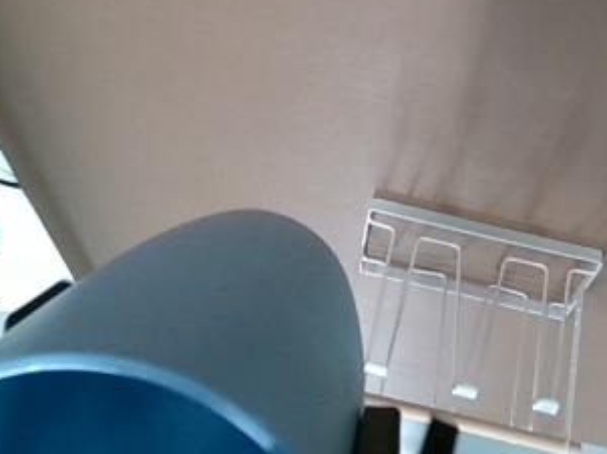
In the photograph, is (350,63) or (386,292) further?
(386,292)

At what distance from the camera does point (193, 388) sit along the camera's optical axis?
118 mm

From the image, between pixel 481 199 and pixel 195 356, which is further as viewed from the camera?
pixel 481 199

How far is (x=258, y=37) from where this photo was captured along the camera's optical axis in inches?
23.81

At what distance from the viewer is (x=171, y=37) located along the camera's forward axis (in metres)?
0.635

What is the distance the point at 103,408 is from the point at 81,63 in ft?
1.841

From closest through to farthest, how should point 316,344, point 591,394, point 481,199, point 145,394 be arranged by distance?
point 316,344, point 145,394, point 481,199, point 591,394

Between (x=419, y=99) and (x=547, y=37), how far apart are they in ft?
0.412

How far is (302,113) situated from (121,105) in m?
0.180

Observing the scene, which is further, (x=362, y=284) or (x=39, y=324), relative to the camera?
(x=362, y=284)

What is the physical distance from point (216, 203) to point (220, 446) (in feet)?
2.165

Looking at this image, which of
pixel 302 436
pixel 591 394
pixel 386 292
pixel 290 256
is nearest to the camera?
pixel 302 436

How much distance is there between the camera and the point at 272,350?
135 mm

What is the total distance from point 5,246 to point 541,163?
2.499 ft

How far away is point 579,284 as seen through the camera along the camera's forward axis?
780 millimetres

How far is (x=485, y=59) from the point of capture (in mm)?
553

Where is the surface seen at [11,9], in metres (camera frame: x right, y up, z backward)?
(-0.237, 0.180, -0.660)

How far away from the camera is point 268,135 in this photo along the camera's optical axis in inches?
28.22

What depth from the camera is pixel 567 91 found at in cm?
55.8

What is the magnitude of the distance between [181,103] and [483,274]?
1.169 feet

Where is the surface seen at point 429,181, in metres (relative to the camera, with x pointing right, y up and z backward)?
(0.117, 0.042, -0.711)

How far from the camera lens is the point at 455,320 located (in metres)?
0.916

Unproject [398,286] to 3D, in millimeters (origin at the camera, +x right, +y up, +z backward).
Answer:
(110, -67, -887)
